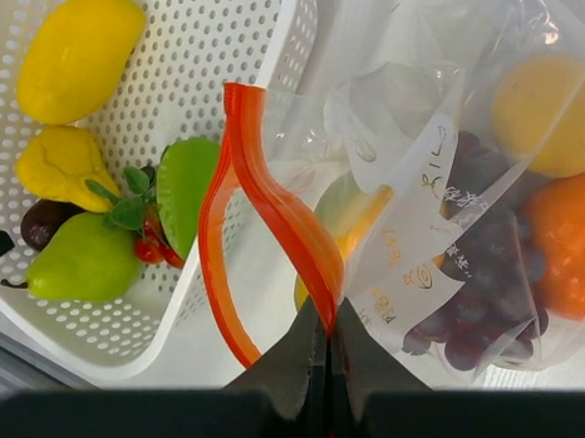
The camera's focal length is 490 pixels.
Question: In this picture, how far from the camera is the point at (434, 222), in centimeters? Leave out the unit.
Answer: 25.1

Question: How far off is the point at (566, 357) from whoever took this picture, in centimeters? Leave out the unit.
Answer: 29.5

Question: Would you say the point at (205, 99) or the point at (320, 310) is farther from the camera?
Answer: point at (205, 99)

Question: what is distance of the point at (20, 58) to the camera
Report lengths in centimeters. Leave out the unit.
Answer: 40.9

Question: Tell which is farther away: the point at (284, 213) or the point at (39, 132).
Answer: point at (39, 132)

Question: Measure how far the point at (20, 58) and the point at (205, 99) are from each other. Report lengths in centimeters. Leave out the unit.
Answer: 14.9

